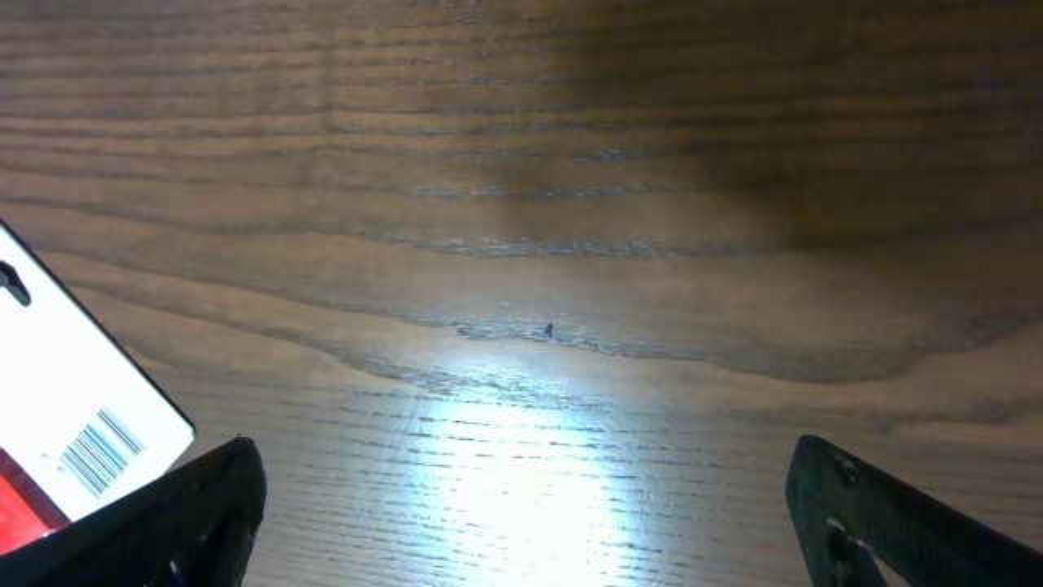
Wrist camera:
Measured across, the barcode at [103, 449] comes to 2.2 cm.
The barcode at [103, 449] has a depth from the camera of 20.3 cm.
